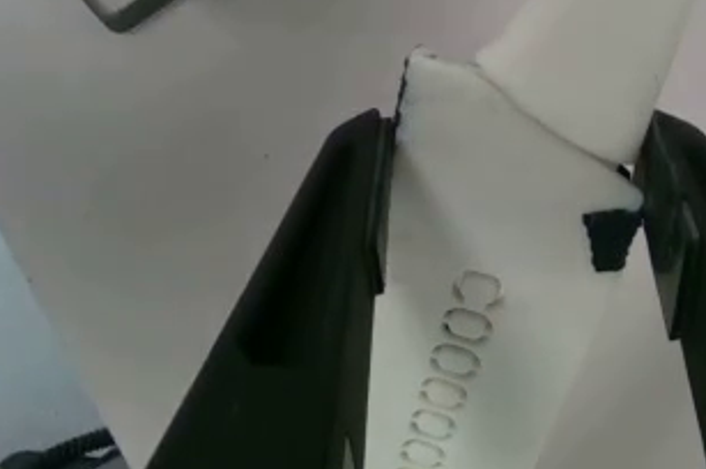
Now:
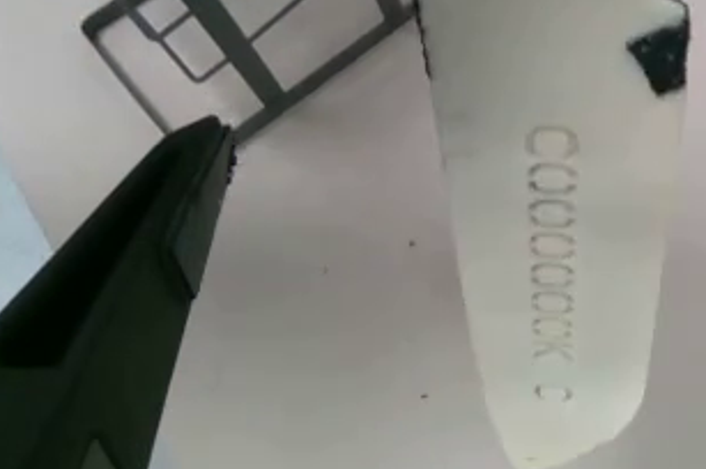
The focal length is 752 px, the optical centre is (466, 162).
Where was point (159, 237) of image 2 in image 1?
on the gripper
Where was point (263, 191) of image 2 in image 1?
[189, 64]
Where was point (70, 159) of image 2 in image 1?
out of view
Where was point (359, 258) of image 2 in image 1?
[303, 148]
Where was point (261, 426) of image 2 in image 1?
[180, 341]
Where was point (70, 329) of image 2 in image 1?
on the gripper
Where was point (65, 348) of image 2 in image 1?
on the gripper
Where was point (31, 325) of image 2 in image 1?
on the gripper
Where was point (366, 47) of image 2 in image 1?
out of view
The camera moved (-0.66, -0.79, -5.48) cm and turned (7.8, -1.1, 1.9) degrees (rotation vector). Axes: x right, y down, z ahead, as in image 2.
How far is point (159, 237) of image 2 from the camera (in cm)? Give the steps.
Match in image 1: it moves with the camera, so can't triangulate
Depth ≈ 9.5 cm
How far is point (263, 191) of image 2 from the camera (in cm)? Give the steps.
Match in image 1: (189, 64)
Lens distortion: small
With the camera's turn undone = (189, 64) rotated by (-7.8, 1.1, -1.9) degrees = (206, 176)
Shift in x = 206 - 263 = -57 px
Pixels from centre = 206 - 466 = -260 px
Depth = (focal length × move right - pixels from centre × move ahead) / shift = (752 × (-0.66) - (-260) × (-5.48)) / (-57) = (-496.32 - 1424.8) / (-57) = -1921.12 / (-57) = 33.7 cm
